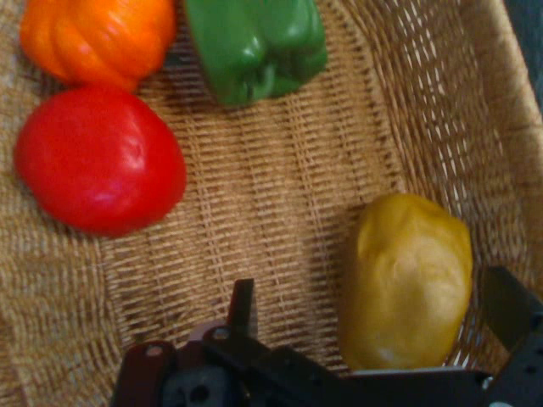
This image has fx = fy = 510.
Length of the straight line joining the spot at pixel (x=183, y=161) and the spot at pixel (x=25, y=73) in inches? Roughly is fine. Digits only.
4

I need to know which is nearer the camera, the spot at pixel (x=483, y=99) or the spot at pixel (x=345, y=165).
spot at pixel (x=483, y=99)

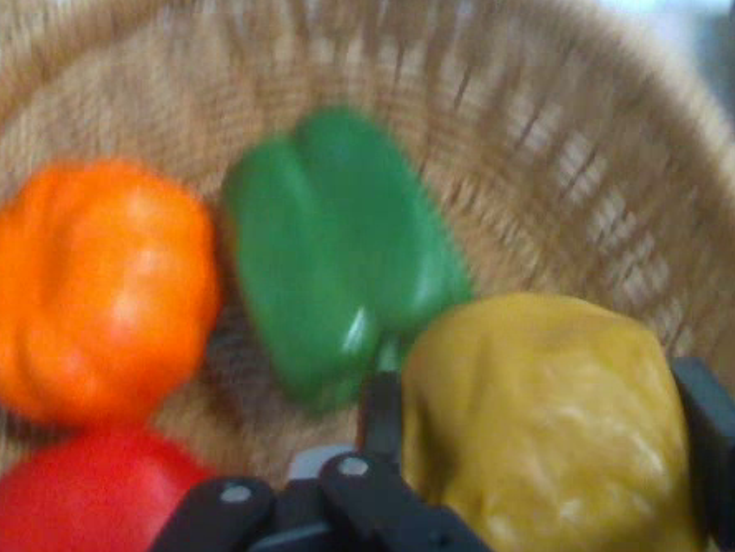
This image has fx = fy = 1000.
Length of the straight line joining the spot at pixel (x=625, y=275) and the spot at pixel (x=134, y=252) in inches? Roughly is fine. Digits only.
6

I need to know which is nearer the camera, the spot at pixel (x=162, y=215) or the spot at pixel (x=450, y=537).
spot at pixel (x=450, y=537)

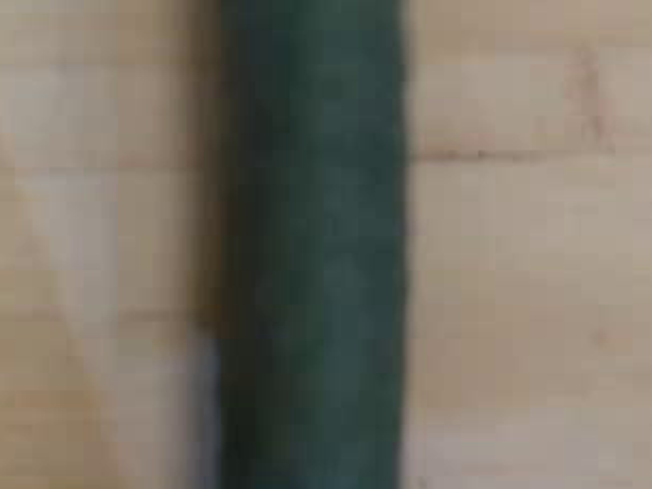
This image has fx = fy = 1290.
Length of the straight line joining the spot at pixel (x=176, y=114) and the spot at pixel (x=485, y=378) in inches? Roughly is fine. Digits only.
3

